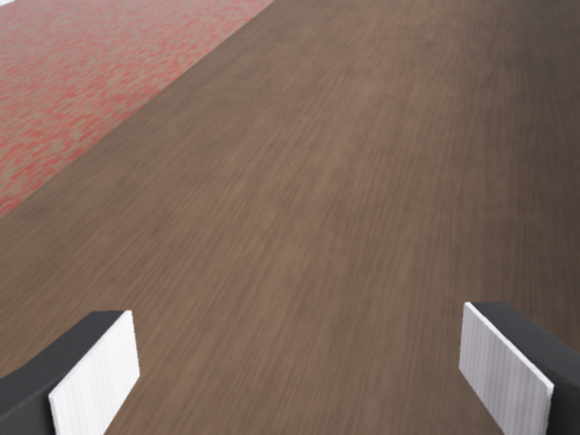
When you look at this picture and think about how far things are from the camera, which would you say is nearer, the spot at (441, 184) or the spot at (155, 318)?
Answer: The spot at (155, 318) is in front.
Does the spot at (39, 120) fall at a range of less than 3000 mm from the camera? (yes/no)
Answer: Yes.
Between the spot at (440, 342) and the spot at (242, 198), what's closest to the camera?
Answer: The spot at (440, 342) is the nearer one.
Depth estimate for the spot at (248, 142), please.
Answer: It's 557 mm away.
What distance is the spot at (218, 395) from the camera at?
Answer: Estimated at 304 mm.
